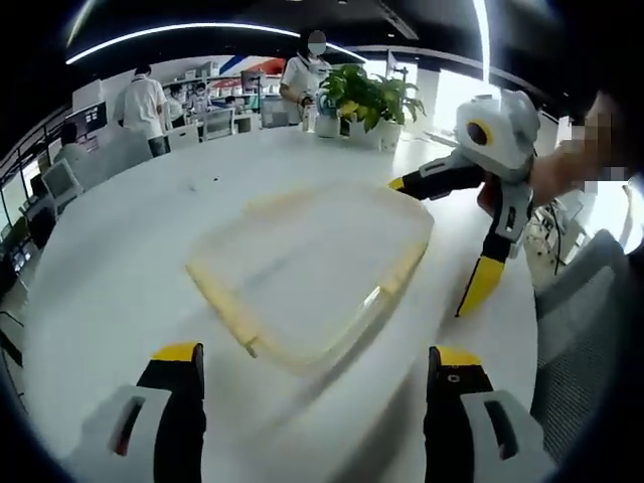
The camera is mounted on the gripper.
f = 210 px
**Question:** What's the camera's distance to the spot at pixel <198, 213> in millimeters? Roughly is fine.
**Answer:** About 286 millimetres

**Question:** Estimate the distance between the camera and the spot at pixel <259, 339>. Answer in millimeters. Roughly is fine.
**Answer:** About 77 millimetres

**Question:** Say the depth of the spot at pixel <447, 257>. Answer in millimeters. Roughly is fine.
**Answer:** About 239 millimetres

**Question:** Give me the difference in range between the spot at pixel <192, 87> and the spot at pixel <234, 365>, the first being farther. Answer in millimeters. Roughly is fine.
**Answer:** About 2827 millimetres

**Question:** How far off is the spot at pixel <447, 257> from the spot at pixel <192, 87> in millimeters? Roughly is fine.
**Answer:** About 5264 millimetres

**Question:** Quick one: depth of the spot at pixel <272, 87> in millimeters? Roughly is fine.
**Answer:** About 3494 millimetres

**Question:** So how far away from us is the spot at pixel <264, 420> in this picture in millimeters? Roughly is fine.
**Answer:** About 100 millimetres

